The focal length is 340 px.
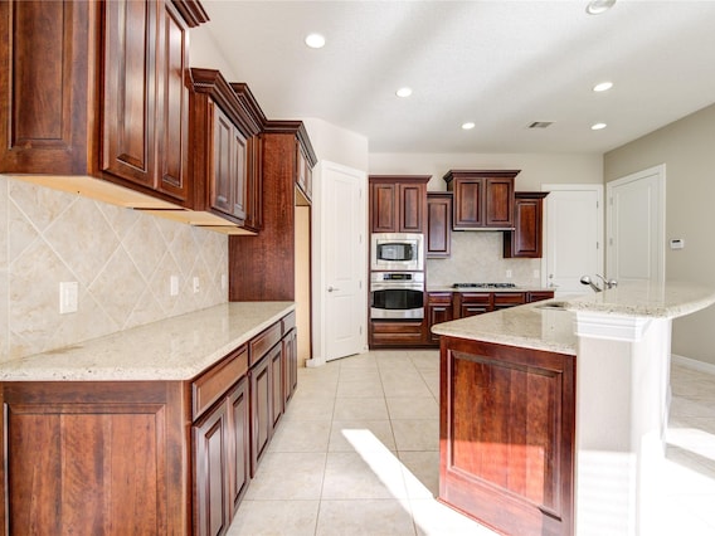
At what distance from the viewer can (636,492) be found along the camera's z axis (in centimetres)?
121

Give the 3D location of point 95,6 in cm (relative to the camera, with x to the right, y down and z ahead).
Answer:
(-79, -79, 102)

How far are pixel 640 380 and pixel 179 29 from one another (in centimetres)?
233

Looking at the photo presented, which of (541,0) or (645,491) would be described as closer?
(645,491)

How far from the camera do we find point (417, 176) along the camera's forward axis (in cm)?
467

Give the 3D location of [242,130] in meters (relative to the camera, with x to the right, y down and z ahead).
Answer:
(-0.79, -0.94, 2.31)

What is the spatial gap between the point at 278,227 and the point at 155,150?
5.16 ft

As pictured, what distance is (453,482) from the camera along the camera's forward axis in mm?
1670

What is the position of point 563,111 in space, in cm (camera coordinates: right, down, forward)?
(237, -180, 392)

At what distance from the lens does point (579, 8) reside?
2.27 m

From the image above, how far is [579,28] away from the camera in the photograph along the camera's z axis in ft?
8.15

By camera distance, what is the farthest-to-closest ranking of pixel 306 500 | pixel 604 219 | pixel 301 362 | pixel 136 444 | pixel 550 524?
pixel 604 219 → pixel 301 362 → pixel 306 500 → pixel 550 524 → pixel 136 444

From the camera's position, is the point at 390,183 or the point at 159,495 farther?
the point at 390,183

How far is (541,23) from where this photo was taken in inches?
95.4

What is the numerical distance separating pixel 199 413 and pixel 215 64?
2.66 meters

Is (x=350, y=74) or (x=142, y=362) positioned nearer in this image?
(x=142, y=362)

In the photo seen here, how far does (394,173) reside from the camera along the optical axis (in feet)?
17.6

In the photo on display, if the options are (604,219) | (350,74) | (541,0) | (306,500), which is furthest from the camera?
(604,219)

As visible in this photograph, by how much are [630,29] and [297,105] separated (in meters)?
2.93

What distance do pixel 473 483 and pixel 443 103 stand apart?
3.53 m

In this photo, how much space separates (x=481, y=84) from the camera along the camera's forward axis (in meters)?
3.32

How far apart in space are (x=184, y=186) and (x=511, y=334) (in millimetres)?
1636

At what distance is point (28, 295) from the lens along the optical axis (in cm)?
116
